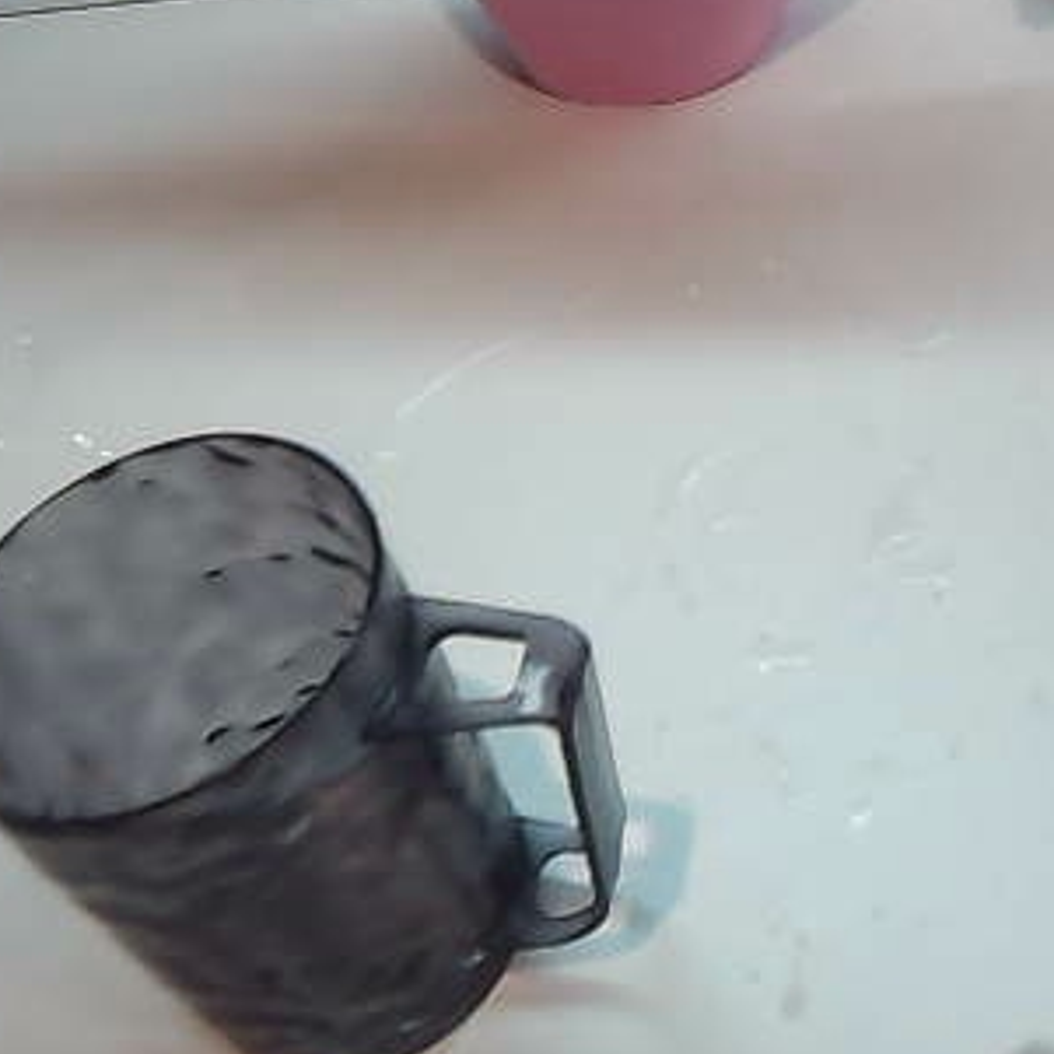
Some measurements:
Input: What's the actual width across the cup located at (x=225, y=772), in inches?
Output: About 2.9 inches
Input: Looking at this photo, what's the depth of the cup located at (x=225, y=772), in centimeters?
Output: About 22.6 centimeters
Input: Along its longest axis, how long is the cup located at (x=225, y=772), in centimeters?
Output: About 12.1 centimeters
